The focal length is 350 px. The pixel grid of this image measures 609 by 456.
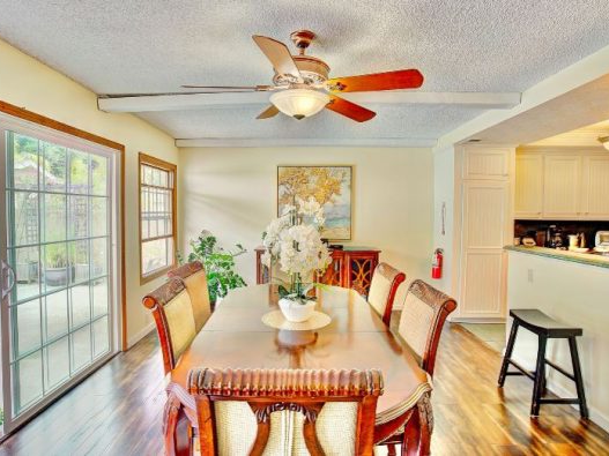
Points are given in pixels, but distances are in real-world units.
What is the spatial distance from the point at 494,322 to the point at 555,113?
260cm

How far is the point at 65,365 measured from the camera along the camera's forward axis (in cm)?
264

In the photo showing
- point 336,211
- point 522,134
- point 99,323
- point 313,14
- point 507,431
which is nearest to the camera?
point 313,14

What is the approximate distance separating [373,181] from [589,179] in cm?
270

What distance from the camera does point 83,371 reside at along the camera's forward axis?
9.19 ft

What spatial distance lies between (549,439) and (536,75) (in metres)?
2.39

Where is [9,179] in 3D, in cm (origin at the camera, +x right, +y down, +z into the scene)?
(-183, -30, 212)

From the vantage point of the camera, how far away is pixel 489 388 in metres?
2.80

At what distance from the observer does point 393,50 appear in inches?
85.5

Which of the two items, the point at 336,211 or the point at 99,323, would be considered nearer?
the point at 99,323

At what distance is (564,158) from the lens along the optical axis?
181 inches

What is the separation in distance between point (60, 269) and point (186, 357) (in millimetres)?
1749

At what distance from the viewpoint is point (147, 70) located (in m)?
2.43

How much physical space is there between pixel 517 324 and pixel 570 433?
730 millimetres

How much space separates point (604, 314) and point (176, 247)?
4.45 meters

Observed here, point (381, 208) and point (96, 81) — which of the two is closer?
point (96, 81)

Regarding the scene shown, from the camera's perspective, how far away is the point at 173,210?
4.73 meters

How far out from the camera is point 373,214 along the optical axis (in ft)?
16.2

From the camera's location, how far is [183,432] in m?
1.36

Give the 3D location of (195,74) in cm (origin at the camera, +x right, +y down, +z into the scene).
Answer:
(-78, -110, 249)

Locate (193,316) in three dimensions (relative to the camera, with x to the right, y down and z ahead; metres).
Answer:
(-0.66, 0.53, 2.07)

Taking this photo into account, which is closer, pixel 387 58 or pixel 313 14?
pixel 313 14

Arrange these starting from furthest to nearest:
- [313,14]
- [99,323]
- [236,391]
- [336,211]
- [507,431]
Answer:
[336,211] > [99,323] > [507,431] > [313,14] > [236,391]
